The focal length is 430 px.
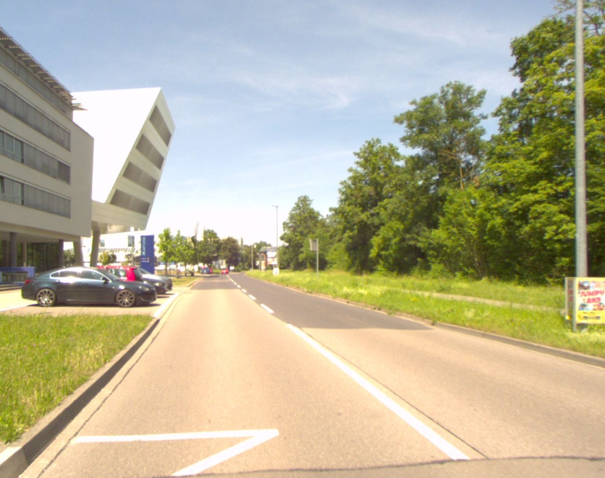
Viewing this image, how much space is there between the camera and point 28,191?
31051mm

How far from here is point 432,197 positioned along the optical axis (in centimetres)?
4625

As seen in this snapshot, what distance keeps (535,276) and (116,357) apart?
25638 mm

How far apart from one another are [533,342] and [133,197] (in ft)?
194

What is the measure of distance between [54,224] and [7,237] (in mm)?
4706

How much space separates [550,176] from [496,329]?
1981 cm

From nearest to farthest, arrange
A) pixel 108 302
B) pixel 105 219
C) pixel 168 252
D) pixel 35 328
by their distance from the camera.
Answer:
pixel 35 328
pixel 108 302
pixel 168 252
pixel 105 219

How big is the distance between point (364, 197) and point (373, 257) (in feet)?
26.5

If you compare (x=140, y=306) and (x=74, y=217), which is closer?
(x=140, y=306)

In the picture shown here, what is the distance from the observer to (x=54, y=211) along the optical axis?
35.5 metres

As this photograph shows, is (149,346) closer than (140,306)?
Yes

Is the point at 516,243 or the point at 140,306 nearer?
the point at 140,306

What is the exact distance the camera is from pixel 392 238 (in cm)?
4635

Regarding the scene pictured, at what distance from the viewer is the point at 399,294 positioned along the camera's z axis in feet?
54.7

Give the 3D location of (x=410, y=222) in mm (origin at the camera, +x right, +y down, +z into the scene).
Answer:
(9588, -1336, 42759)

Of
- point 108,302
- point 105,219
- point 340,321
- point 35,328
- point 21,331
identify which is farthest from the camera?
point 105,219

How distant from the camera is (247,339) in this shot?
29.7ft

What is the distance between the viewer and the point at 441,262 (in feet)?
126

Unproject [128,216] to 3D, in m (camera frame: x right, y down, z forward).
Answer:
(-25.84, -3.31, 59.71)

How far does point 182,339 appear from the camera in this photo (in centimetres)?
914

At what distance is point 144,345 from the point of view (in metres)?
8.23

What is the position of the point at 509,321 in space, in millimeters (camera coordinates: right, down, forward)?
(4712, 1994, 11007)

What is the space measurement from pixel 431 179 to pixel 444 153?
516 cm
